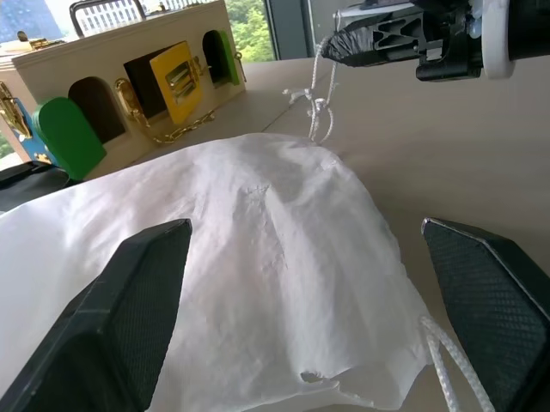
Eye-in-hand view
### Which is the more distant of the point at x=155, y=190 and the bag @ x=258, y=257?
Looks like the point at x=155, y=190.

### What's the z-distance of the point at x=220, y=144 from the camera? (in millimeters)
Around 225 mm.

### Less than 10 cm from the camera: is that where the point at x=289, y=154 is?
no

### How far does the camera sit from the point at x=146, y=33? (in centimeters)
I'd say 40.2 cm.

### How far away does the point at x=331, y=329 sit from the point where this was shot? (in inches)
4.2 in from the camera.

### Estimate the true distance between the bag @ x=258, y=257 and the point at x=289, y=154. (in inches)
Roughly 3.5 in in a straight line.

